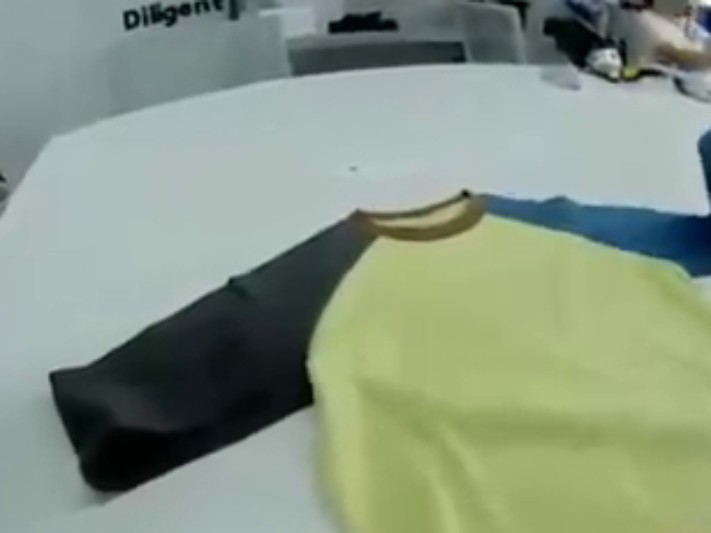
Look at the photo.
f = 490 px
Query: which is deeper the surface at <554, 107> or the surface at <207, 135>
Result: the surface at <554, 107>
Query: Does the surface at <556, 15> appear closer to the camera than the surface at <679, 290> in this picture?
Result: nope
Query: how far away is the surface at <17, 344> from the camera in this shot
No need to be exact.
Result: ~34 cm
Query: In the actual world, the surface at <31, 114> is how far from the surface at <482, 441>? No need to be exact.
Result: ~273 cm
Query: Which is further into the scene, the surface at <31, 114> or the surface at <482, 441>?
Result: the surface at <31, 114>
